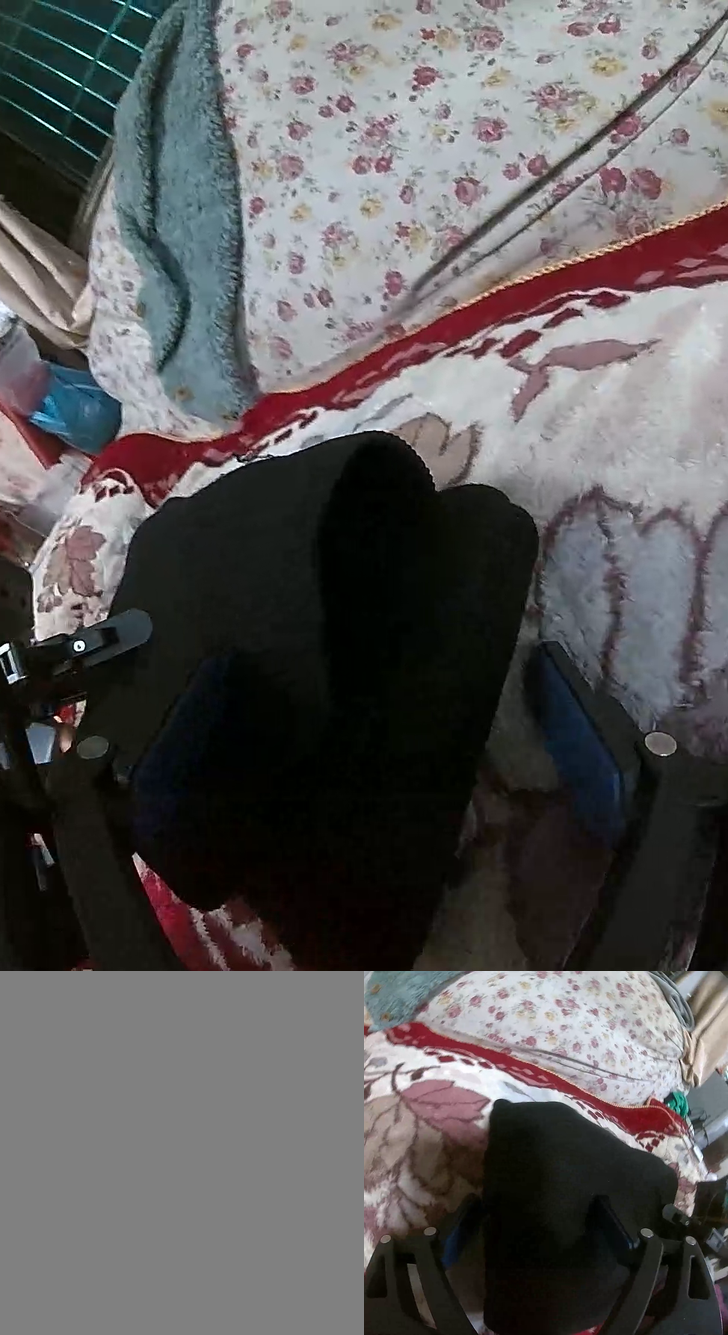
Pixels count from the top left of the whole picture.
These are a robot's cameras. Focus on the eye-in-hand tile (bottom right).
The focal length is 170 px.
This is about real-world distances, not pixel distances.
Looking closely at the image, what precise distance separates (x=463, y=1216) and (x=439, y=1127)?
0.266 ft

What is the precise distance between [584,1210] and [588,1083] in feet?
1.352

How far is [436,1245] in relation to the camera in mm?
58

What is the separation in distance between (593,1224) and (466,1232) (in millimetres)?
79

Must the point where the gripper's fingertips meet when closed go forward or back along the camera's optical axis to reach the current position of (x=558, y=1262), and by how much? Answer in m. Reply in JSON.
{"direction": "back", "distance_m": 0.042}

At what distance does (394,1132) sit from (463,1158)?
6.2cm

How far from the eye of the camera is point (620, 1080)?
0.457 m

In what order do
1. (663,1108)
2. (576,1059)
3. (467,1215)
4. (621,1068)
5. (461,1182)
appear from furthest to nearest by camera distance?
(663,1108) > (621,1068) > (576,1059) > (461,1182) > (467,1215)

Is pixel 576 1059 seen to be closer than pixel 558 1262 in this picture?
No

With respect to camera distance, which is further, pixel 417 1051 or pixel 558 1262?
pixel 417 1051

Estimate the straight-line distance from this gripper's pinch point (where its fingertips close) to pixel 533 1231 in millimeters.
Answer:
37

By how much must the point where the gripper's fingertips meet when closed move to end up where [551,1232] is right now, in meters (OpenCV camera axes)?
(0.010, 0.012, -0.034)

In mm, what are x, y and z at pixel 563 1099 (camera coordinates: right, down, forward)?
(31, -90, 282)

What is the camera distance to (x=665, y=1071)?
0.519 metres

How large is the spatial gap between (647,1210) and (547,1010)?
0.424 m

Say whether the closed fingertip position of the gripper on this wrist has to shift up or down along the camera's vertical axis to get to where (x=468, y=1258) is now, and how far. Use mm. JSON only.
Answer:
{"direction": "down", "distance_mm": 31}

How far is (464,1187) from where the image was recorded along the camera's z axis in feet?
0.358

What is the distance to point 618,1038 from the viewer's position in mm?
412

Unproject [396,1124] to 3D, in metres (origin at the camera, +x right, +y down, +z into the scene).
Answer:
(-0.117, -0.023, 0.096)

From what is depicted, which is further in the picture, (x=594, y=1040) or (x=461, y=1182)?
(x=594, y=1040)

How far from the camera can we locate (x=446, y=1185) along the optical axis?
102mm

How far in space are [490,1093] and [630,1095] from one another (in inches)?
18.99

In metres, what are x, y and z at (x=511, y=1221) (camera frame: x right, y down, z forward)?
(-0.020, 0.042, 0.098)

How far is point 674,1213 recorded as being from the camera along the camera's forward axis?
14.9 cm

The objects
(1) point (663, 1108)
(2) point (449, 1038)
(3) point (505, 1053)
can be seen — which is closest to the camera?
(2) point (449, 1038)

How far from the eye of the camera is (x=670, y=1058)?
19.71 inches

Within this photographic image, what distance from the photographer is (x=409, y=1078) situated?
12.8cm
